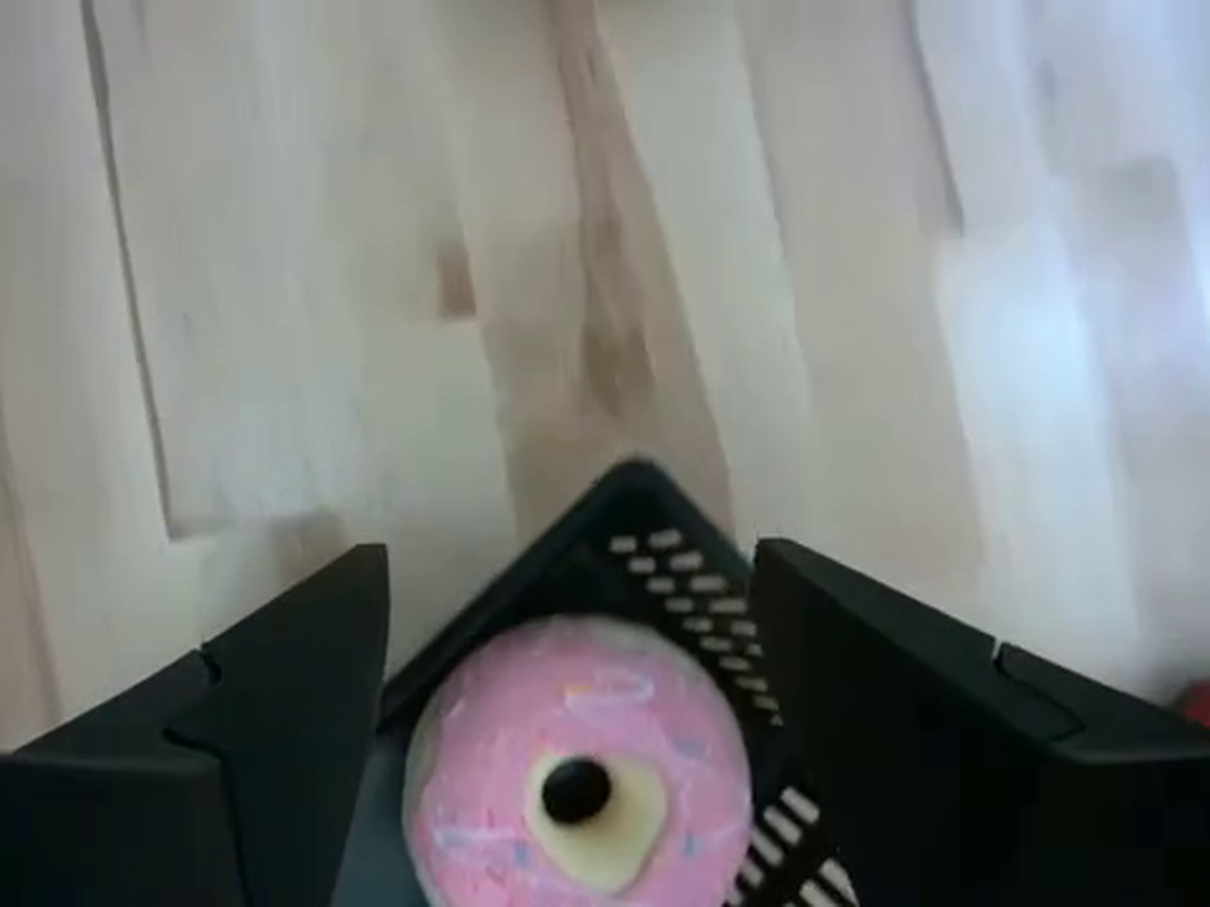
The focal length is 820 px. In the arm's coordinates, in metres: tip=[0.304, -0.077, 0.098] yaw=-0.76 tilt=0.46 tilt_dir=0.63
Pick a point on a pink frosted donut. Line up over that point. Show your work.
Pink frosted donut: pixel (570, 772)
Where the gripper would land: (540, 565)
Gap right in the picture ≈ 0.011 m
Gap up in the picture ≈ -0.050 m
Picture right, in the arm's axes = (cos(yaw), sin(yaw)) = (cos(-0.76), sin(-0.76)) = (0.725, -0.689)
Picture up, in the arm's axes = (-sin(yaw), cos(yaw)) = (0.689, 0.725)
Move = gap right · picture right + gap up · picture up = 0.011 · (0.725, -0.689) + (-0.050) · (0.689, 0.725) = (-0.026, -0.044) m
Target = tip + move = (0.304, -0.077) + (-0.026, -0.044) = (0.278, -0.121) m
Length of the move = √((-0.026)² + (-0.044)²) = 0.051 m
Lined up before the move (within 0.02 m)? 0.051 ≥ 0.02, so no
